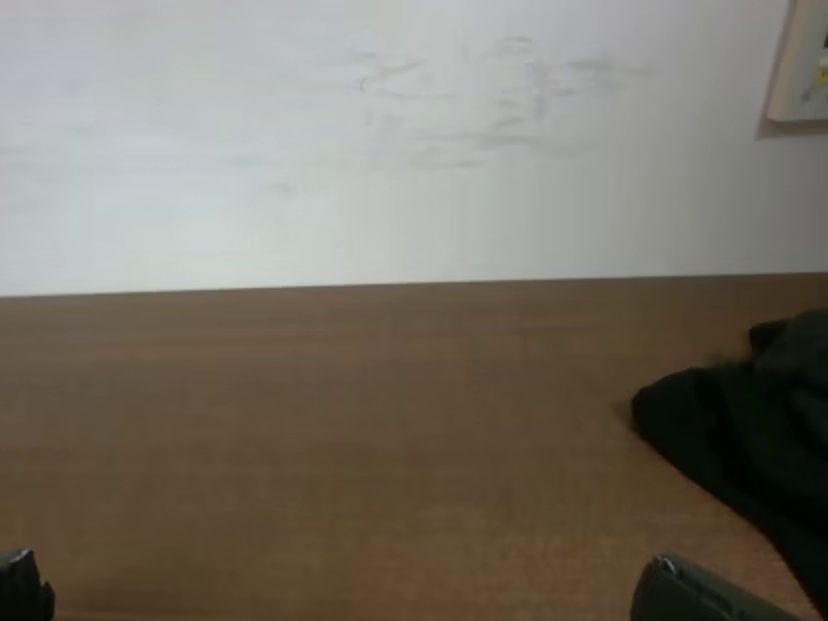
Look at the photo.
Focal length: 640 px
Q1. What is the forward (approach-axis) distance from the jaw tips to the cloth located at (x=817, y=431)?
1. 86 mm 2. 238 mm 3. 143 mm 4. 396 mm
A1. 2.

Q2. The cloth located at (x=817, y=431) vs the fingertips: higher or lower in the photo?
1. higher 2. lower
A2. 1.

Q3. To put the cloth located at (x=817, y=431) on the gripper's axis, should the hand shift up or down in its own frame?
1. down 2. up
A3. 1.

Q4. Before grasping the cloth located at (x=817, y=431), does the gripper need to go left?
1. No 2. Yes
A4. 1.

